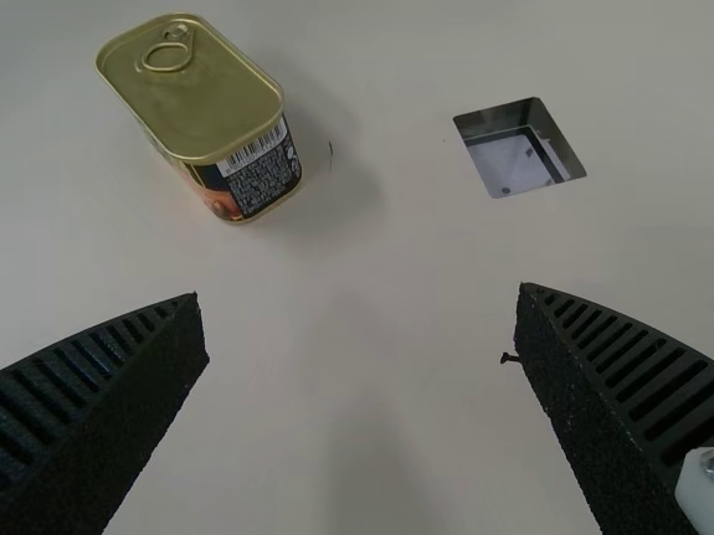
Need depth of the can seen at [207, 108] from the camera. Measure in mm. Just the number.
217
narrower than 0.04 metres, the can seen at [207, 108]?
no
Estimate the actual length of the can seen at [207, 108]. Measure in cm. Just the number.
11.2
